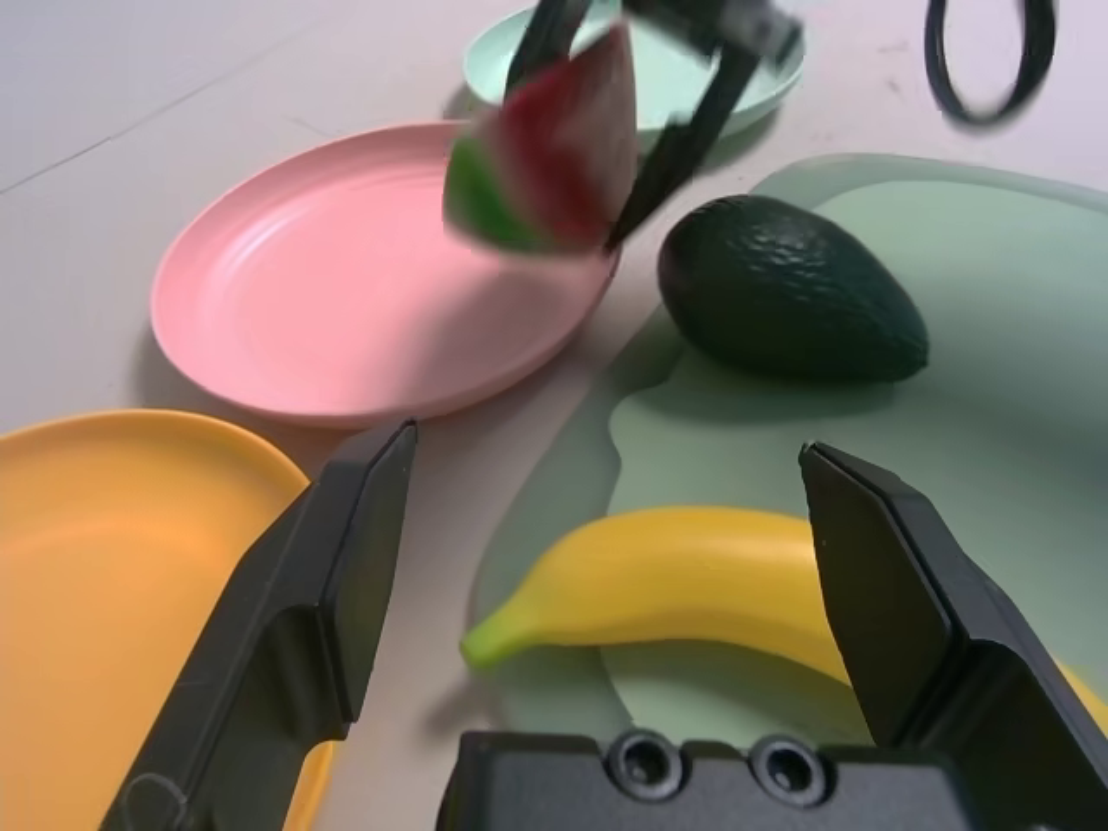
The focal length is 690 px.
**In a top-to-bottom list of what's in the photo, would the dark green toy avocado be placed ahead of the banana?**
Yes

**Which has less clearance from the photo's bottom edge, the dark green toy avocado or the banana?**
The banana

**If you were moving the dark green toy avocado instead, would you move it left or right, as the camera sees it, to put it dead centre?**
Left

